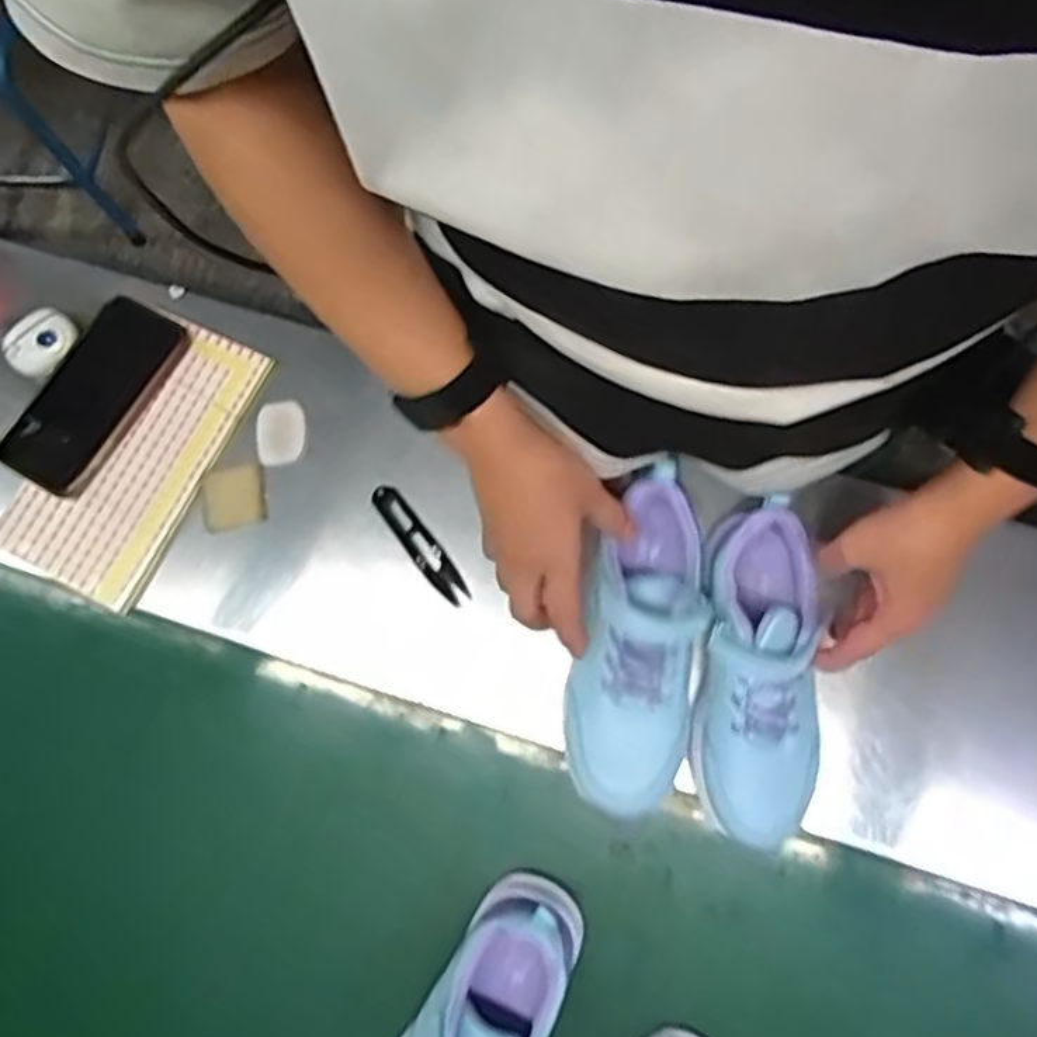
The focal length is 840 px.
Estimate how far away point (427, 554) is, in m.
0.60
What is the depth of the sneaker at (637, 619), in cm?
53.9
